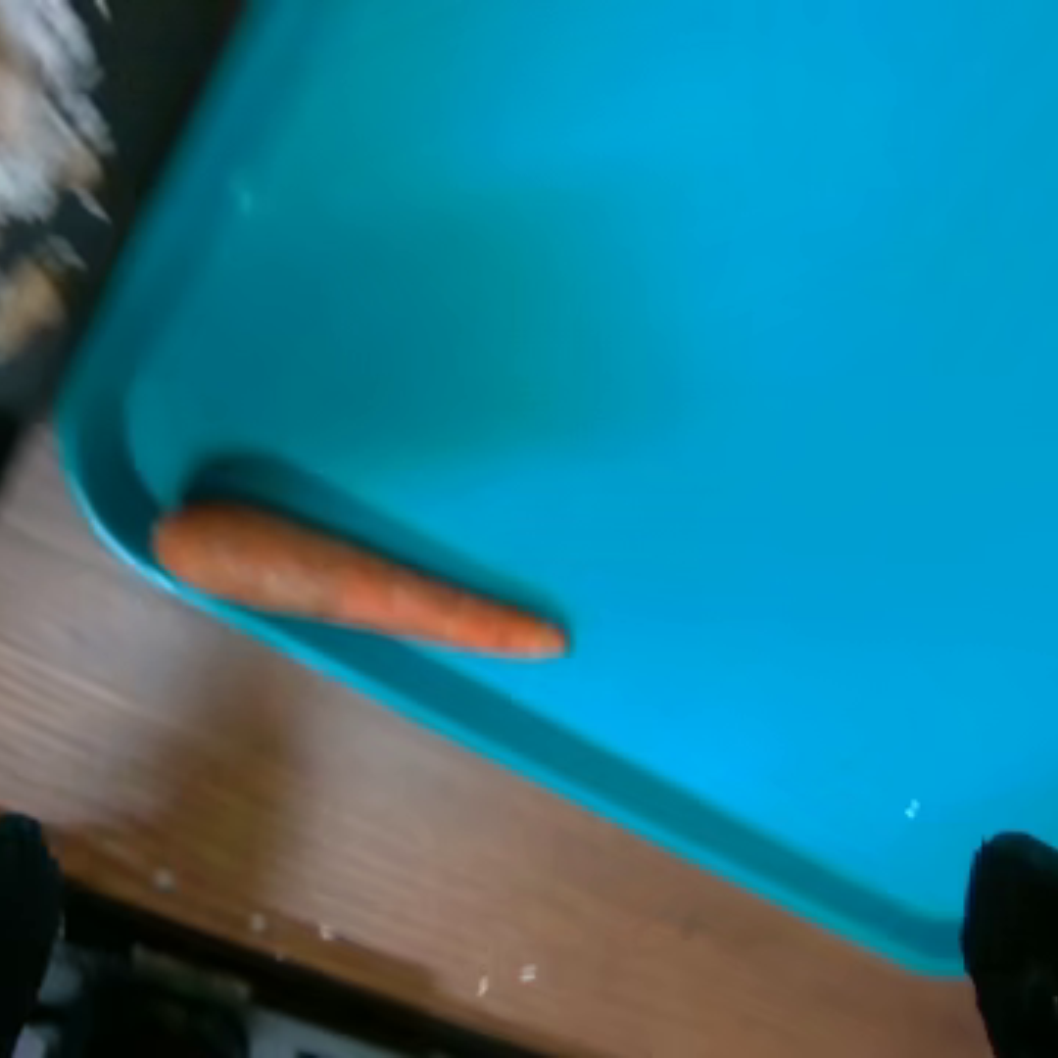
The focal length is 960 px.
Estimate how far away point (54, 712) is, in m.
0.31
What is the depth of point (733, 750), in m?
0.34
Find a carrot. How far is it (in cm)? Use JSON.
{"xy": [233, 548], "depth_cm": 26.1}
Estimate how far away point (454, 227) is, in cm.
25.7
